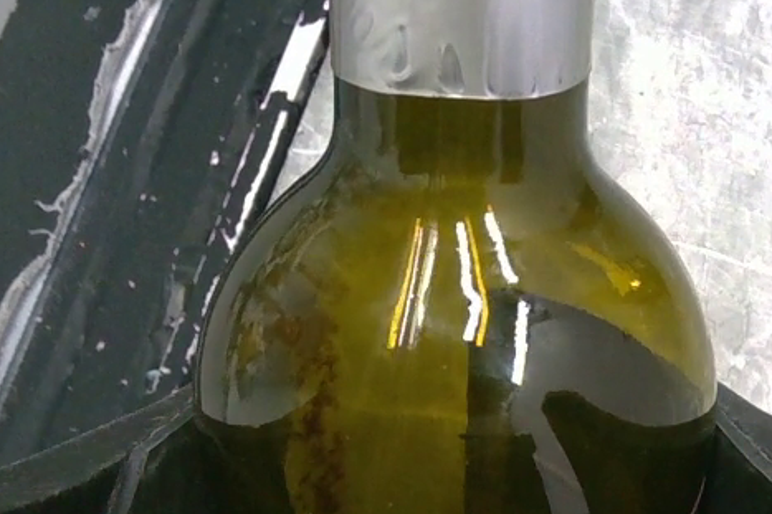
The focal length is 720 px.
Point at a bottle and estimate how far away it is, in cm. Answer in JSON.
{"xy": [457, 387], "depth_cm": 7.7}
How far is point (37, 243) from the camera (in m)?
0.256
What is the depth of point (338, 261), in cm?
8.0
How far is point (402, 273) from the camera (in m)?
0.078
